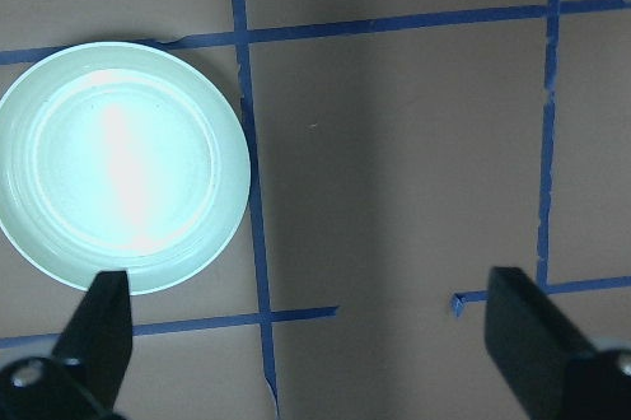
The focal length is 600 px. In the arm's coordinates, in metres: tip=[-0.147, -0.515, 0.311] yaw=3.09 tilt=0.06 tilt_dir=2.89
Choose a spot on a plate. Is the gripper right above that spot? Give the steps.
Plate: pixel (117, 168)
Where the gripper would land: (265, 105)
Error right in the picture ≈ -0.115 m
Error up in the picture ≈ -0.045 m
Picture right, in the arm's axes = (cos(yaw), sin(yaw)) = (cos(3.09), sin(3.09)) = (-0.999, 0.052)
Picture up, in the arm's axes = (-sin(yaw), cos(yaw)) = (-0.052, -0.999)
Move = error right × picture right + error up × picture up = -0.115 × (-0.999, 0.052) + (-0.045) × (-0.052, -0.999) = (0.117, 0.039) m
Goal = tip + move = (-0.147, -0.515) + (0.117, 0.039) = (-0.030, -0.476) m
Length of the move = √(0.117² + 0.039²) = 0.123 m
Lined up (within 0.02 m)? 0.123 ≥ 0.02, so no
